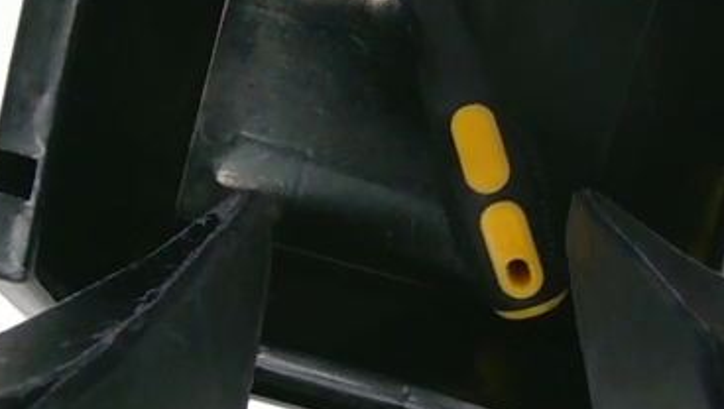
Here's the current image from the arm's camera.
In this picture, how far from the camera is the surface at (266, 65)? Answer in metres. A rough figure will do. Roughly 0.20 metres.
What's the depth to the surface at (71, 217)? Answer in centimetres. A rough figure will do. Roughly 16 centimetres.
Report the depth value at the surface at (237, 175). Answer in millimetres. Roughly 206 millimetres.
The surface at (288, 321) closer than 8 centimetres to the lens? No.
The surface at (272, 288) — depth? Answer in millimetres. Roughly 196 millimetres.
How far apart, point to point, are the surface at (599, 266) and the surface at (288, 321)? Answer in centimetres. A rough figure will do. Roughly 8 centimetres.
